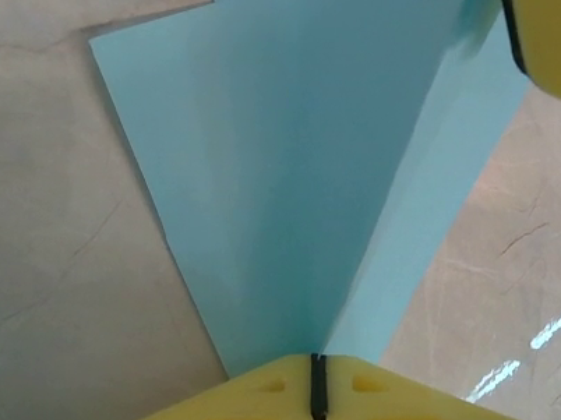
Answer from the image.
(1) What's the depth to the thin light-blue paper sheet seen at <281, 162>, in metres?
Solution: 0.093
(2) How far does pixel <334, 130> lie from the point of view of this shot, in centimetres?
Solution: 9.7
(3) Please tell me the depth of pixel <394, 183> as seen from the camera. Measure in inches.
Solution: 4.1
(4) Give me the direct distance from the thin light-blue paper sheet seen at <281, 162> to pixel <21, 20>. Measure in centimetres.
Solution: 4.3
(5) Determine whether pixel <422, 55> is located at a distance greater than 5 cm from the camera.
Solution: yes
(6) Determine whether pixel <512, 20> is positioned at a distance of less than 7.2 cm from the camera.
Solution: yes
